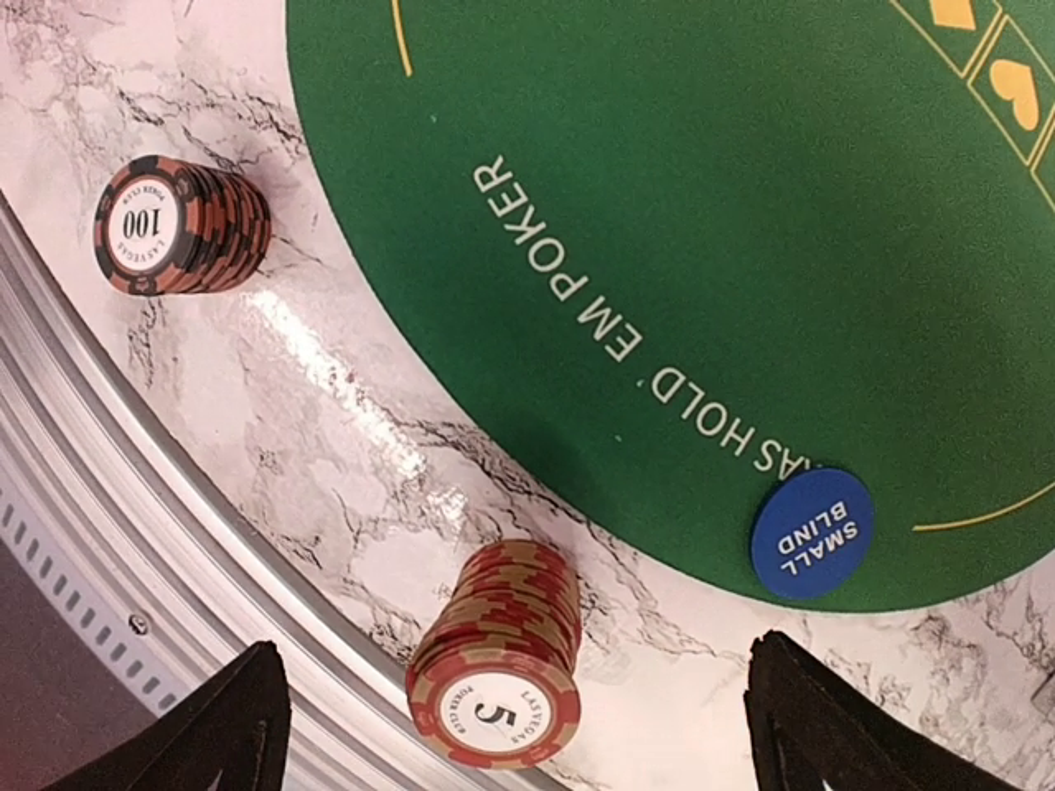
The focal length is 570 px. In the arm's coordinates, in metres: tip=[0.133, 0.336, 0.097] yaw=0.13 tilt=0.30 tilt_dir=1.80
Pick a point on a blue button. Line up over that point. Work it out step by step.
Blue button: at (811, 539)
Spot straight below the gripper: (526, 513)
Offset right in the picture ≈ 0.097 m
Offset up in the picture ≈ -0.012 m
Picture right, in the arm's axes = (cos(yaw), sin(yaw)) = (cos(0.13), sin(0.13)) = (0.992, 0.130)
Picture up, in the arm's axes = (-sin(yaw), cos(yaw)) = (-0.130, 0.992)
Move = offset right × picture right + offset up × picture up = 0.097 × (0.992, 0.130) + (-0.012) × (-0.130, 0.992) = (0.098, 0.001) m
New position = tip + move = (0.133, 0.336) + (0.098, 0.001) = (0.231, 0.337) m
Length of the move = √(0.098² + 0.001²) = 0.098 m
Already lined up (within 0.02 m)? 0.098 ≥ 0.02, so no
